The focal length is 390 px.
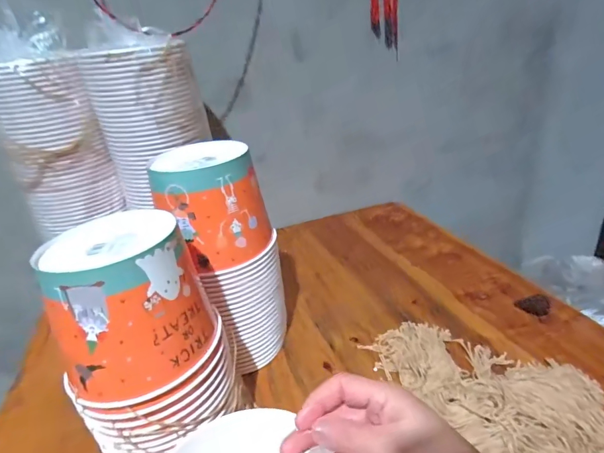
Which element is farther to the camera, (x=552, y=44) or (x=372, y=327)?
(x=552, y=44)

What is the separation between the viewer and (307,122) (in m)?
0.951

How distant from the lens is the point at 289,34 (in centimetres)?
83.0

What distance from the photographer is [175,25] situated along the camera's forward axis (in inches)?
25.04

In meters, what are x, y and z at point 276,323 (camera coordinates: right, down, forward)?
(-0.039, 0.147, 0.588)

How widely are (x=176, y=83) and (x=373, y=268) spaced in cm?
48.9

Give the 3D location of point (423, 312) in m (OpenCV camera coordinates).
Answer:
(0.204, 0.145, 0.652)

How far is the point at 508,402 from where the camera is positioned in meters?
0.432

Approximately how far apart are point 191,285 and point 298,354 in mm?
258

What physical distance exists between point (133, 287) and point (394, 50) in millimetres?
828

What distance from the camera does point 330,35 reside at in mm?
863

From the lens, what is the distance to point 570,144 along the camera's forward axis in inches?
41.16

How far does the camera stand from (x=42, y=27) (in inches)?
24.28

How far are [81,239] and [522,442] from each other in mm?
490

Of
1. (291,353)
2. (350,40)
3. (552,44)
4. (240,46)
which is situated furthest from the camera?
(552,44)

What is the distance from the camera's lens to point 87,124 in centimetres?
63.3

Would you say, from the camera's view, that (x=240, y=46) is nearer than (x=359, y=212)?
Yes

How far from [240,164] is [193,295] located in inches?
6.87

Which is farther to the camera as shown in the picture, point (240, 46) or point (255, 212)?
point (240, 46)

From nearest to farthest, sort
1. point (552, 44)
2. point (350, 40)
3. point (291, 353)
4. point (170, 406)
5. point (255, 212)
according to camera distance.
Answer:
1. point (170, 406)
2. point (255, 212)
3. point (291, 353)
4. point (350, 40)
5. point (552, 44)

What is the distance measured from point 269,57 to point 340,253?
17.71 inches

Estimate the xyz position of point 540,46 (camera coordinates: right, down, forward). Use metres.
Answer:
(0.615, -0.465, 1.001)

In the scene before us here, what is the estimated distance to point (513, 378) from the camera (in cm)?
48.1
